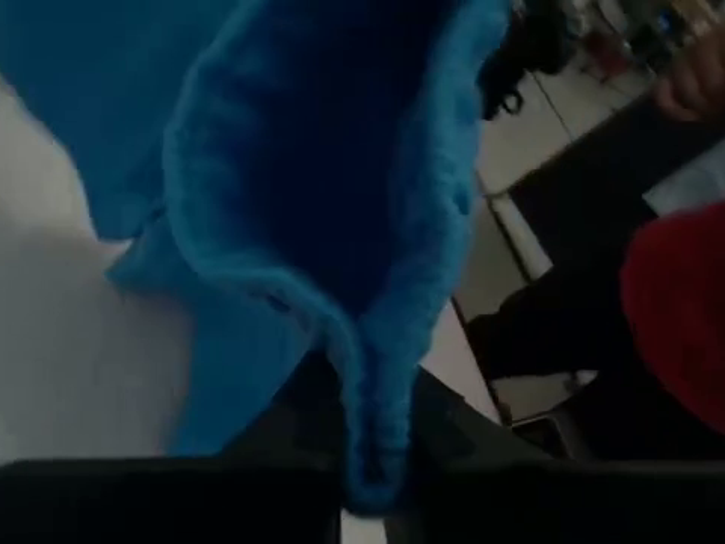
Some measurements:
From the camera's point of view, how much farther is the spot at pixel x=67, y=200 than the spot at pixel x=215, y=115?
17.7 cm
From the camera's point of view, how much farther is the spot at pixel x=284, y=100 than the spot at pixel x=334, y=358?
2.8 cm
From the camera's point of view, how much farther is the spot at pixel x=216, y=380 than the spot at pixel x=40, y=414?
5.8 cm
